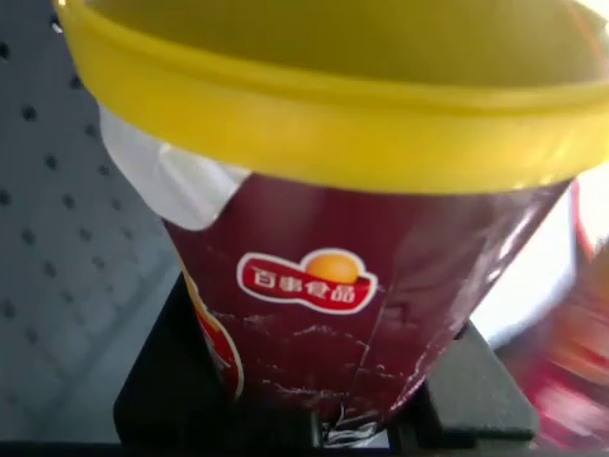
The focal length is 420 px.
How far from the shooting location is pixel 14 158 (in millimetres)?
155

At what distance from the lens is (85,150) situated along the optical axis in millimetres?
189

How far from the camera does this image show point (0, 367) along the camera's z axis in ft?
0.608

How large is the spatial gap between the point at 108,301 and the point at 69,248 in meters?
0.059

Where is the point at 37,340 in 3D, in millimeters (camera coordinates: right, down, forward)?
(-137, 58, 202)

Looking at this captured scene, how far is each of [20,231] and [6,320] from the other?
0.145 feet

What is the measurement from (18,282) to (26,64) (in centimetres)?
9.5

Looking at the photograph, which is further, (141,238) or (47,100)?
(141,238)

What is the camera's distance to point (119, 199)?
22.6 centimetres

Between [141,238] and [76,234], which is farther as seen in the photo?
[141,238]

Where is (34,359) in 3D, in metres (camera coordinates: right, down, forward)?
(-0.140, 0.069, 0.205)

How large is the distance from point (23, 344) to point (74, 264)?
0.149ft

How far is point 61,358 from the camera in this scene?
226 millimetres

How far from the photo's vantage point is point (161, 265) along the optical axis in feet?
0.975

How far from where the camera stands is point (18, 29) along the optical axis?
142 mm

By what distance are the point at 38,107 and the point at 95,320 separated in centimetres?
13.7

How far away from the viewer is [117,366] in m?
0.258

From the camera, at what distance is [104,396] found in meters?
0.244

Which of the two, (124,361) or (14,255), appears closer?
(14,255)

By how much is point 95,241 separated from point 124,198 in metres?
0.029

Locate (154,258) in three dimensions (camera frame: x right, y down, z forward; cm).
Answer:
(-10.4, 2.1, 28.4)
